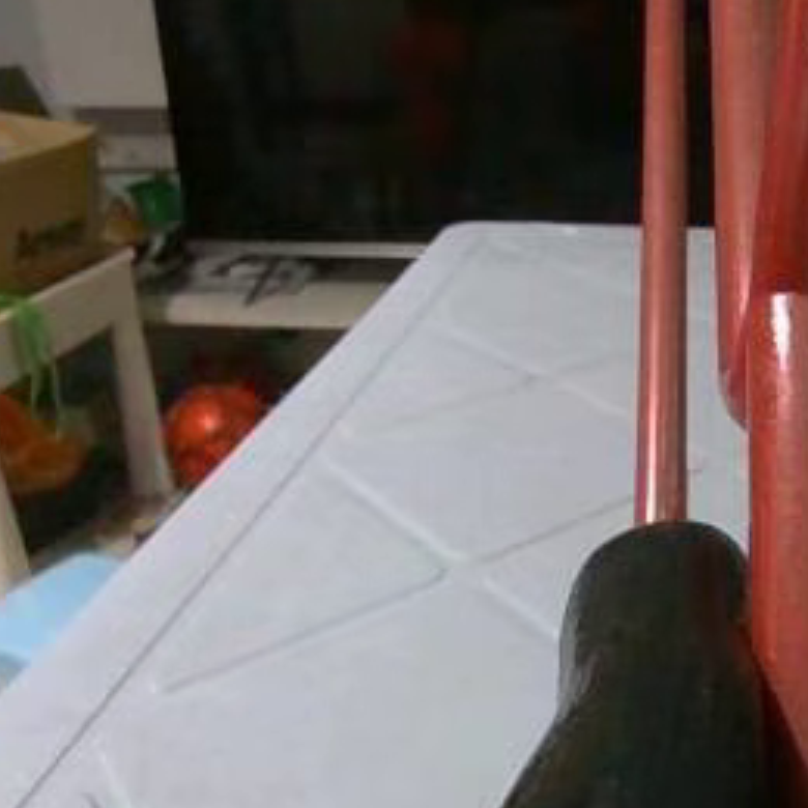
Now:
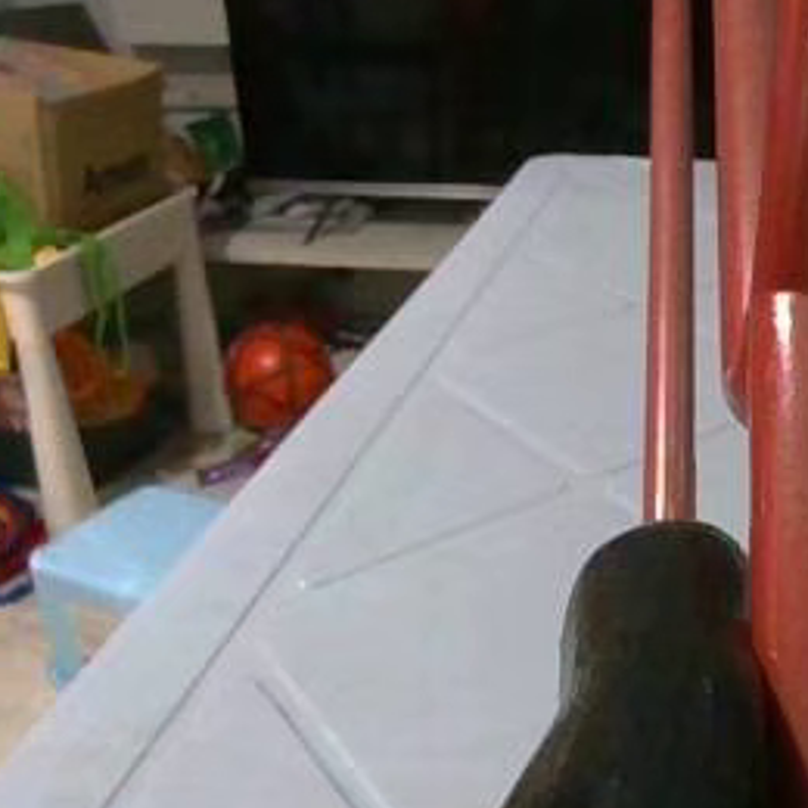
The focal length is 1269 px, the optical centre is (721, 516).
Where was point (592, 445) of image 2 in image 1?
[474, 530]
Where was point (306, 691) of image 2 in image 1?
[142, 807]
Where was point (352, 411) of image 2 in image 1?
[232, 496]
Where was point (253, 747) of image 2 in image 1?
out of view
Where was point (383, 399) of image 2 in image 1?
[265, 484]
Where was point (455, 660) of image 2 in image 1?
[304, 768]
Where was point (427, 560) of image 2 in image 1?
[288, 659]
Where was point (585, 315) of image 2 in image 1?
[484, 391]
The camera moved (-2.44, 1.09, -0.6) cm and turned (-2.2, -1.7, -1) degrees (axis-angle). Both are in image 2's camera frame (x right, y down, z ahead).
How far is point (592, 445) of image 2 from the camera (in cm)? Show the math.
Same point in image 1: (474, 530)
Lens distortion: small
Corrected for the turn = (474, 530) rotated by (2.2, 1.7, 1) degrees = (513, 477)
Parallax in x = 513 - 592 = -79 px
Pixels from centre = 513 - 721 = -208 px
Depth = (focal length · move right - pixels from centre · move ahead) / parallax = (1269 · (-2.44) - (-208) · (-0.6)) / (-79) = (-3096.36 - 124.8) / (-79) = -3221.16 / (-79) = 40.8 cm
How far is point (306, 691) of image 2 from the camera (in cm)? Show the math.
Same point in image 1: (142, 807)
Lens distortion: small
Corrected for the turn = (142, 807) rotated by (2.2, 1.7, 1) degrees = (187, 743)
Parallax in x = 187 - 306 = -119 px
Pixels from centre = 187 - 721 = -534 px
Depth = (focal length · move right - pixels from centre · move ahead) / parallax = (1269 · (-2.44) - (-534) · (-0.6)) / (-119) = (-3096.36 - 320.4) / (-119) = -3416.76 / (-119) = 28.7 cm
